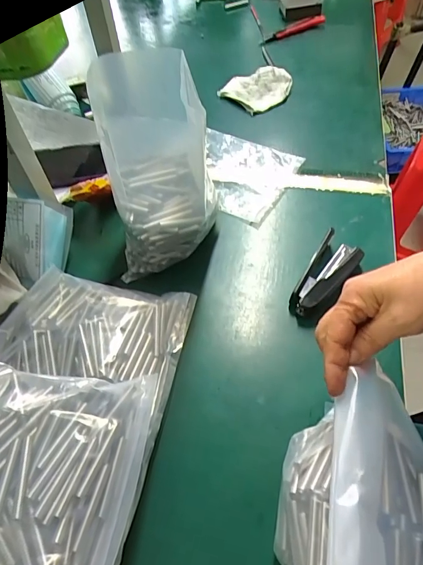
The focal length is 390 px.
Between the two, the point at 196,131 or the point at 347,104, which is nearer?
the point at 196,131

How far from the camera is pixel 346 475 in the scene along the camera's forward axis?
0.809 feet

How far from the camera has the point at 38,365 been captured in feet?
1.243

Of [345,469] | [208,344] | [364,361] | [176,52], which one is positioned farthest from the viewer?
[208,344]

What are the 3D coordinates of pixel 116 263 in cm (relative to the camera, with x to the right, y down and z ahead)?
(-13.0, -2.6, 53.2)

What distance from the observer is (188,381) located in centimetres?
41.8

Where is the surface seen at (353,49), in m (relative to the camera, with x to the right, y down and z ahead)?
(0.278, -0.455, 0.761)

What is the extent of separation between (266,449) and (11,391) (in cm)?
23.9

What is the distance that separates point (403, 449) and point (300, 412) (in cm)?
11.7

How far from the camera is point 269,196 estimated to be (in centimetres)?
55.9

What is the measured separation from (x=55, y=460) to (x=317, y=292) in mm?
305

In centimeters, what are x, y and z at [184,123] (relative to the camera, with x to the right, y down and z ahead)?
(-3.1, -18.0, 44.1)

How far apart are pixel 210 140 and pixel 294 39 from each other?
0.401 meters

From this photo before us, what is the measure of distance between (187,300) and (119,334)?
0.339ft

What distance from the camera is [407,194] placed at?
3.615 feet

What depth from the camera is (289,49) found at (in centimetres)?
81.0

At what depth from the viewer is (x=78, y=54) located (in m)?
0.834

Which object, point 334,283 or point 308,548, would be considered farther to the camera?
point 334,283

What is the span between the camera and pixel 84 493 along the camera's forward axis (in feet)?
0.952

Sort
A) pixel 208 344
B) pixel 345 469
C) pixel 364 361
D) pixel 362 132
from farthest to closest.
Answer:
pixel 362 132 > pixel 208 344 > pixel 364 361 > pixel 345 469

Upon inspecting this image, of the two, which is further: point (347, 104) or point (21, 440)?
point (347, 104)

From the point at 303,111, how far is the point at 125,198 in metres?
0.423

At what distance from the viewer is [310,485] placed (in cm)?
28.2
